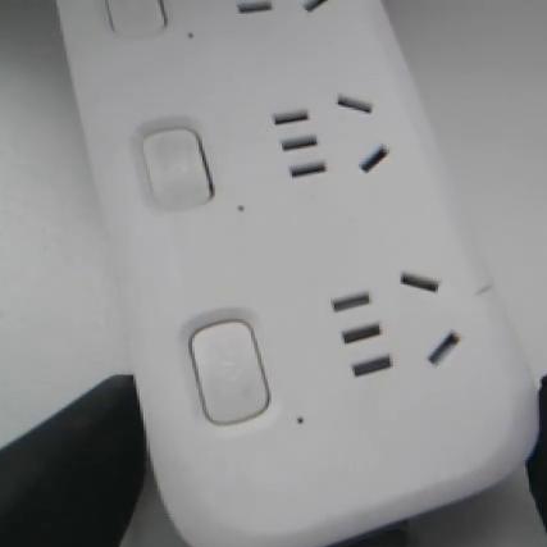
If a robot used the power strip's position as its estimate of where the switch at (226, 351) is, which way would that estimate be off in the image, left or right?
right

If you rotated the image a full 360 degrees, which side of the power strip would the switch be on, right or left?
left

